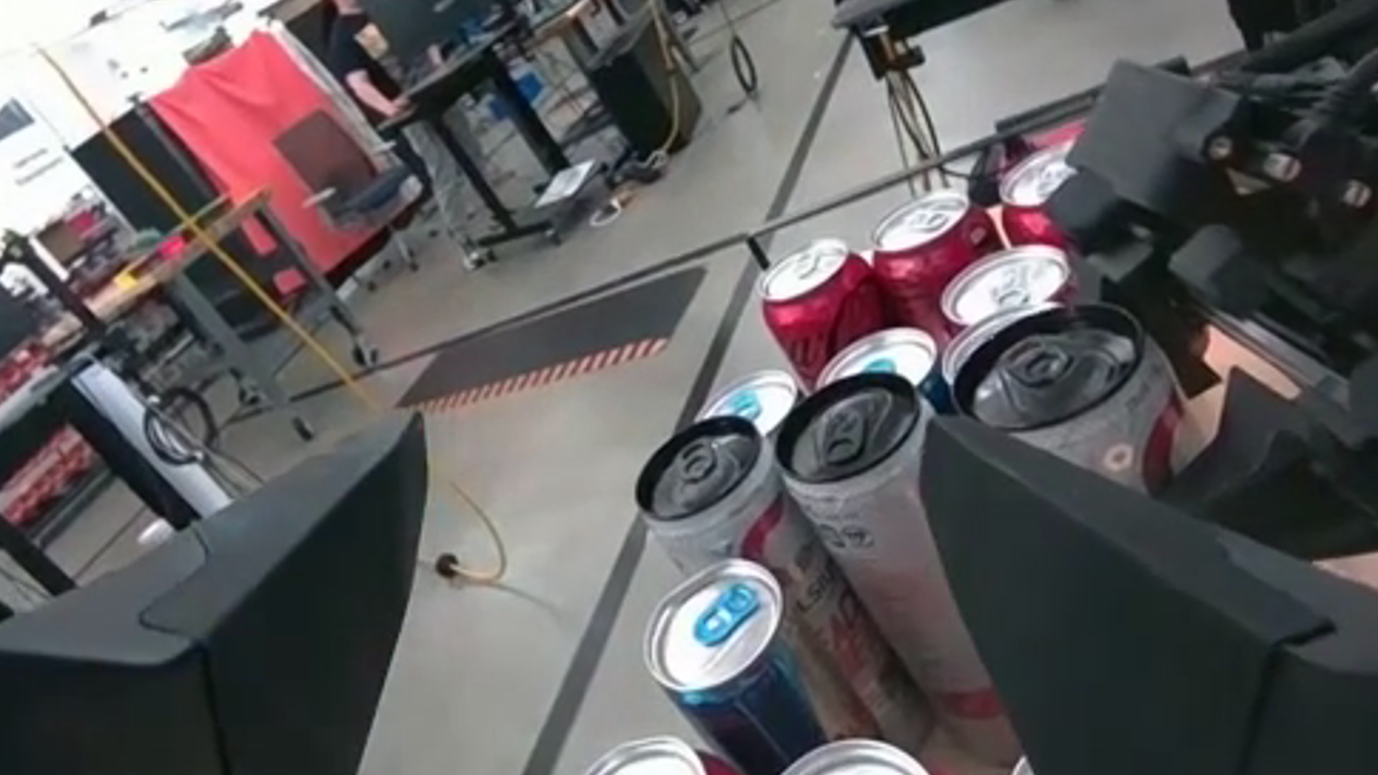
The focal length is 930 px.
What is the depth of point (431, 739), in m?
1.994
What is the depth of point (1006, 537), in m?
0.087
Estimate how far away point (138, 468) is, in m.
3.166
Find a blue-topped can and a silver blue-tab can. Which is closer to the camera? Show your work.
Blue-topped can: pixel (889, 343), depth: about 38.4 cm
Silver blue-tab can: pixel (744, 690), depth: about 28.6 cm
Comparison: 28.6 < 38.4
Answer: silver blue-tab can
